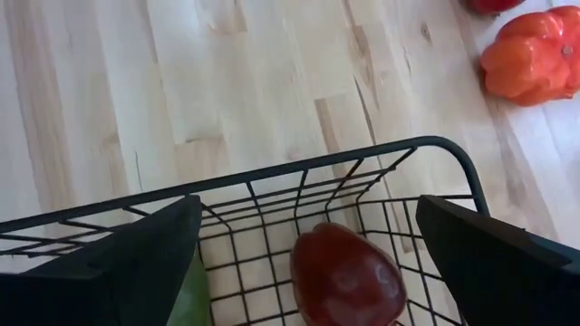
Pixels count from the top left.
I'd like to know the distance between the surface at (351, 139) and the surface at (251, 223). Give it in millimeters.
Close to 117 mm.
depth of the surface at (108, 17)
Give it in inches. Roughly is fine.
Depth: 11 in.
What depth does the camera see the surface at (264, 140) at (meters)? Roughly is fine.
0.27 m from the camera.
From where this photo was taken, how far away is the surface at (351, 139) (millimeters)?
That's 272 mm.
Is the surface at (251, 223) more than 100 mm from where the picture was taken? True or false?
True.
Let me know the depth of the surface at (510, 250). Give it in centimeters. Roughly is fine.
Somewhere near 7 cm.
